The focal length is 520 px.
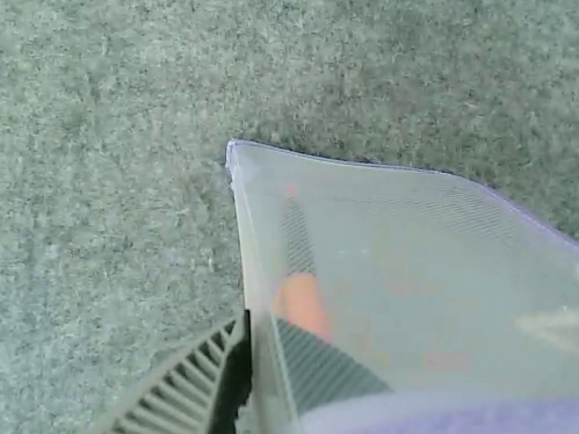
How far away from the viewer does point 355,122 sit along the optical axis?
27.5 centimetres

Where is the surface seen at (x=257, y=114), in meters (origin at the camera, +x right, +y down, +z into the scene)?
(-0.017, -0.052, 0.270)

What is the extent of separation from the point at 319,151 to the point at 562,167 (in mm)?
133

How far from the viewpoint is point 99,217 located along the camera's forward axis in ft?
0.860

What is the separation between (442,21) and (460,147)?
6.6cm

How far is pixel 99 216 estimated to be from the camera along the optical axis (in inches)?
10.31

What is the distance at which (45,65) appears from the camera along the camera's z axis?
0.259m

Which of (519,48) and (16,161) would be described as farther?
(519,48)

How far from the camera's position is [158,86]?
0.265 metres

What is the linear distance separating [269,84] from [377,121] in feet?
0.194

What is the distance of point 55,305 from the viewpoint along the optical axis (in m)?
0.261

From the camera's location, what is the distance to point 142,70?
26.4 cm

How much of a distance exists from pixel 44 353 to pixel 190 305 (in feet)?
0.246

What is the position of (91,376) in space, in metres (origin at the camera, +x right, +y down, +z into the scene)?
(-0.100, 0.080, 0.263)

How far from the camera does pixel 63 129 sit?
10.23 inches

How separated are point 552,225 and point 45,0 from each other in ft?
0.928

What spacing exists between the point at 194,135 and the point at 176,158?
1.5 cm

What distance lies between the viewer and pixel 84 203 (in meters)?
0.261

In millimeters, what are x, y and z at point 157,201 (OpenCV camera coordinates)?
(-66, -8, 265)
